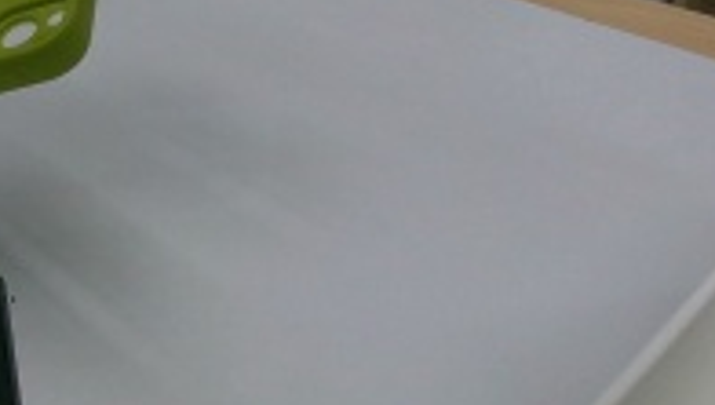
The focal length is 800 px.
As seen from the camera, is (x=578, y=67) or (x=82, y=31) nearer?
(x=82, y=31)

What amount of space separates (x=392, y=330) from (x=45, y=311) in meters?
0.127

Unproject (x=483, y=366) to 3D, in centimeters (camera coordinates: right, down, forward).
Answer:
(4.1, 5.4, 25.9)

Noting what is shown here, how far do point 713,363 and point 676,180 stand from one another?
0.544 ft

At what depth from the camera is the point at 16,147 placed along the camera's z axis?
0.377 metres

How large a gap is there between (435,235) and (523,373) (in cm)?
7.6

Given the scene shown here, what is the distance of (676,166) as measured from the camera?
348mm

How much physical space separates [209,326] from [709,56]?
343 mm

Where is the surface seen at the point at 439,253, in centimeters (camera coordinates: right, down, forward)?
(3.1, 2.0, 30.5)

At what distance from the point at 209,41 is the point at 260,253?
19.8cm

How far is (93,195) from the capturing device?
1.129 ft

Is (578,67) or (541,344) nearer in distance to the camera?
(541,344)

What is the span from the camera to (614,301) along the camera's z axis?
0.282 m

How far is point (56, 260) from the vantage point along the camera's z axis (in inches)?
12.14

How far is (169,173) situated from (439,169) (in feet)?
0.394

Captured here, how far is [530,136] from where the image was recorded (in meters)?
0.372

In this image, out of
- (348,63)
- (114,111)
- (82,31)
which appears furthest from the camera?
(348,63)

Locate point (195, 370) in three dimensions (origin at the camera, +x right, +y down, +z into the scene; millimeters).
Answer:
(-54, 56, 260)

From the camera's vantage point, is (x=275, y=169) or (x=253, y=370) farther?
(x=275, y=169)

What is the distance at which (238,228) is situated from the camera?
323 mm

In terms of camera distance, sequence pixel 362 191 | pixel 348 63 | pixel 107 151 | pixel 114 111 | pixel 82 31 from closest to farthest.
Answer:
pixel 82 31 → pixel 362 191 → pixel 107 151 → pixel 114 111 → pixel 348 63

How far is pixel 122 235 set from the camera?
12.60 inches

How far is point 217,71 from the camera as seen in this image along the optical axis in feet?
1.420
